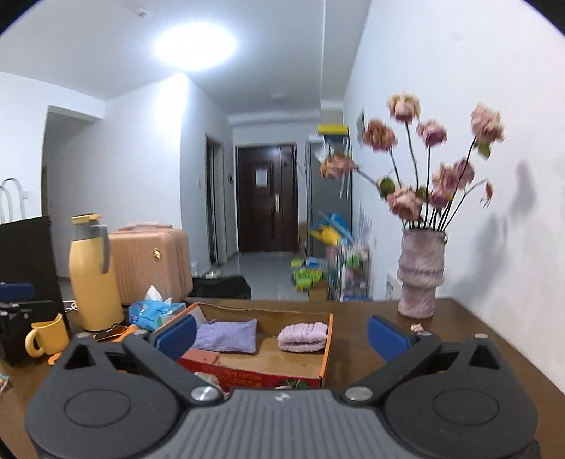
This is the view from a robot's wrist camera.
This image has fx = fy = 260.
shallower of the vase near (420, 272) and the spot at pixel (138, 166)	The vase near (420, 272)
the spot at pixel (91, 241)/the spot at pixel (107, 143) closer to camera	The spot at pixel (91, 241)
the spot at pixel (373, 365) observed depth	46 centimeters
